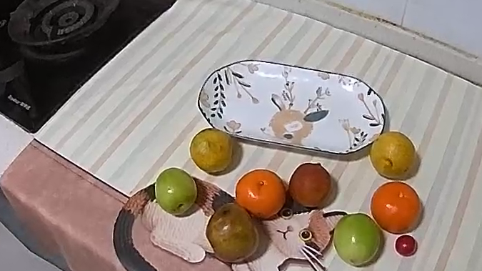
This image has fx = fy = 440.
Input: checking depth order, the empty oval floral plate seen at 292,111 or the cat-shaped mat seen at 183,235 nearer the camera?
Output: the cat-shaped mat
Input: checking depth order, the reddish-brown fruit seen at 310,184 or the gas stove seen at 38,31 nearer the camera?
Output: the reddish-brown fruit
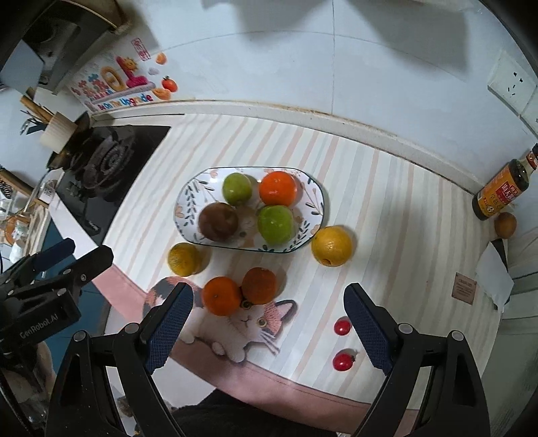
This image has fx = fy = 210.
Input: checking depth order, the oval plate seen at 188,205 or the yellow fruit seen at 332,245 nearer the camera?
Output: the yellow fruit
